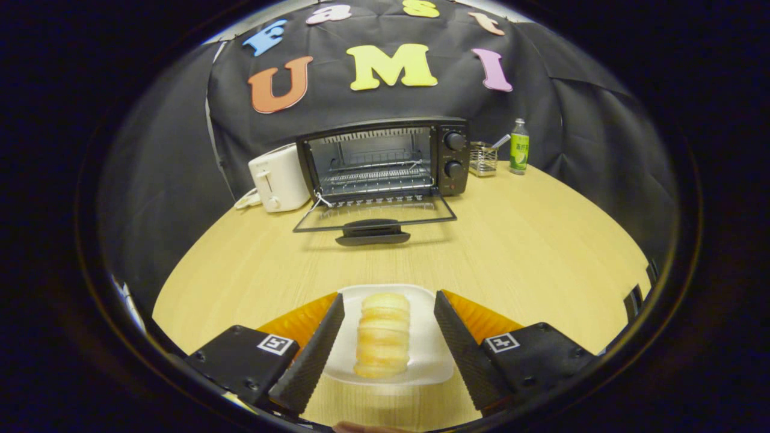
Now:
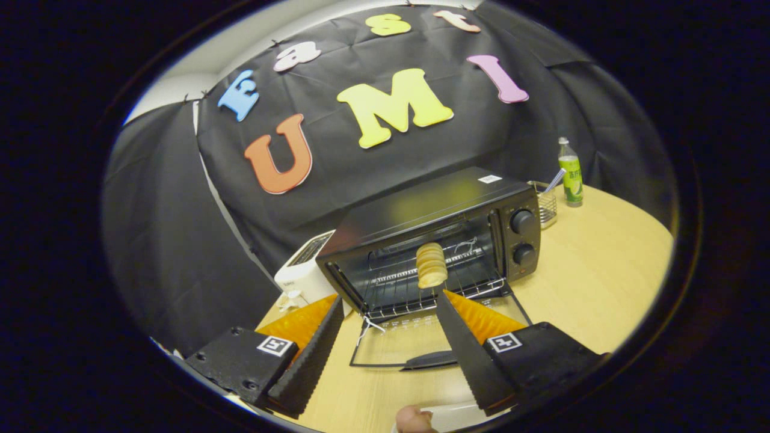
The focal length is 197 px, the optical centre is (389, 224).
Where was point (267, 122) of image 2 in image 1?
[280, 59]
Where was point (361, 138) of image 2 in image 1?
[353, 82]
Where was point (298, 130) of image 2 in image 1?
[303, 67]
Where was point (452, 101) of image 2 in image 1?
[441, 74]
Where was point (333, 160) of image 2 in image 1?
[323, 94]
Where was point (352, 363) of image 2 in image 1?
[296, 229]
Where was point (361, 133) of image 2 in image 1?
[355, 79]
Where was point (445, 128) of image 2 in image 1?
[426, 91]
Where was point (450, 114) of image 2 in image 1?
[434, 82]
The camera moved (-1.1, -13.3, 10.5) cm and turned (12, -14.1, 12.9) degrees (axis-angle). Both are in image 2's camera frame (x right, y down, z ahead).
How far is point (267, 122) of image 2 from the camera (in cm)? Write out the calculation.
In image 1: (280, 59)
Lens distortion: too large to triangulate
Depth ≈ 57.9 cm
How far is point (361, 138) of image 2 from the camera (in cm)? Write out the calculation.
In image 1: (353, 82)
Lens distortion: too large to triangulate
Depth ≈ 58.2 cm
